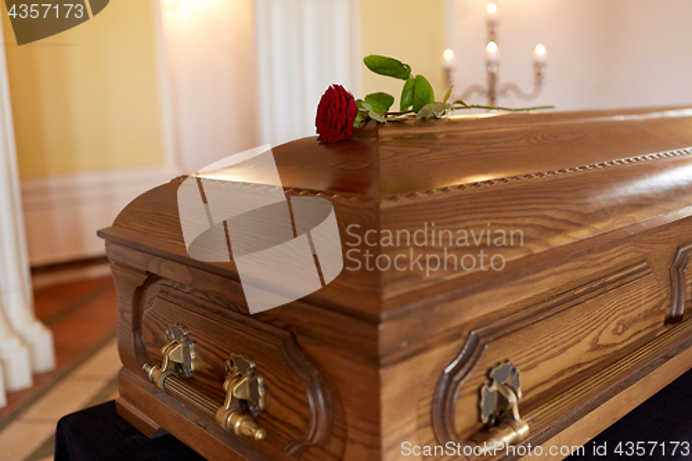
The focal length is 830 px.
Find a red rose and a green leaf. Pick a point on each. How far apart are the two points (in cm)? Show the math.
Red rose: pixel (335, 115), depth ≈ 114.2 cm
Green leaf: pixel (388, 67), depth ≈ 125.4 cm
Difference across the image ≈ 11.8 cm
Depth difference = 125.4 - 114.2 = 11.2 cm
Distance = √(difference across the image² + depth difference²) = √(11.8² + 11.2²) = 16.3 cm
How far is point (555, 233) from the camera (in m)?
0.963
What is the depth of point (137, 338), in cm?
119.4
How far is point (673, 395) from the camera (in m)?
1.245
